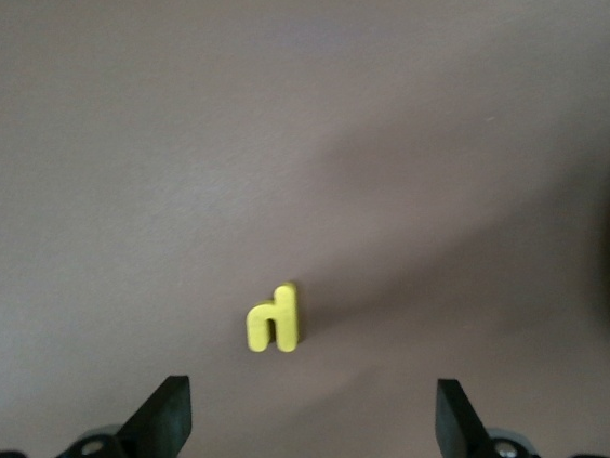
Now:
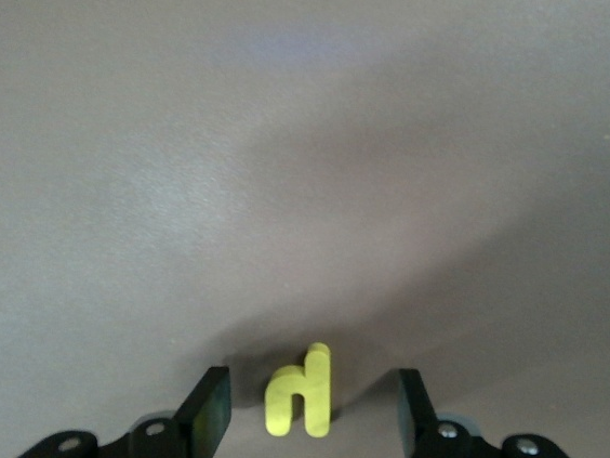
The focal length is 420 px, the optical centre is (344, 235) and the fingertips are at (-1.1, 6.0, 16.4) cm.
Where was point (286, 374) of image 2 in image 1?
[262, 305]
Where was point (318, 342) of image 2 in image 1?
[287, 281]
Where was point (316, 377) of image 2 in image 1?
[284, 306]
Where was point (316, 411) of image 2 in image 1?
[285, 330]
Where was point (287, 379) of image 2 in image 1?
[262, 309]
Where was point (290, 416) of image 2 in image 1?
[266, 334]
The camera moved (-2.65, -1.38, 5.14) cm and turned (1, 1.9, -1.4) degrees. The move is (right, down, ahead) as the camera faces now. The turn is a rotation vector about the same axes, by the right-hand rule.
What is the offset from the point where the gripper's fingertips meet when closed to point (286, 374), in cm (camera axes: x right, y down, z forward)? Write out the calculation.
In image 1: (262, 305)
Lens distortion: small
With the camera's turn undone = (262, 305) rotated by (-1, -1.9, 1.4) degrees = (245, 311)
Shift in y = 311 - 374 = -63 px
Pixels from centre = 311 - 235 = 76 px
Depth = (focal length · move down - pixels from centre · move ahead) / shift = (420 · (-1.38) - 76 · 5.14) / (-63) = (-579.6 - 390.64) / (-63) = -970.24 / (-63) = 15.4 cm
Right of the camera = (x - centre x) · depth / focal length = (286 - 344) · 15.4 / 420 = -2.1 cm
Down from the camera = (y - centre y) · depth / focal length = (374 - 235) · 15.4 / 420 = 5.1 cm
Offset = (right, down, depth) - fingertips = (-2.1, 5.1, 15.4) - (-1.1, 6.0, 16.4) = (-1.0, -0.9, -1.0) cm
Between the fingers? yes
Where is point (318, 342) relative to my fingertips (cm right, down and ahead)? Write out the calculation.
In image 1: (287, 281)
Lens distortion: small
With the camera's turn undone = (287, 281) rotated by (-1, -1.9, 1.4) degrees = (271, 287)
Shift in y = 287 - 342 = -55 px
Pixels from centre = 287 - 235 = 52 px
Depth = (focal length · move down - pixels from centre · move ahead) / shift = (420 · (-1.38) - 52 · 5.14) / (-55) = (-579.6 - 267.28) / (-55) = -846.88 / (-55) = 15.4 cm
Right of the camera = (x - centre x) · depth / focal length = (318 - 344) · 15.4 / 420 = -1.0 cm
Down from the camera = (y - centre y) · depth / focal length = (342 - 235) · 15.4 / 420 = 3.9 cm
Offset = (right, down, depth) - fingertips = (-1.0, 3.9, 15.4) - (-1.1, 6.0, 16.4) = (0.1, -2.1, -1.0) cm
Between the fingers? no
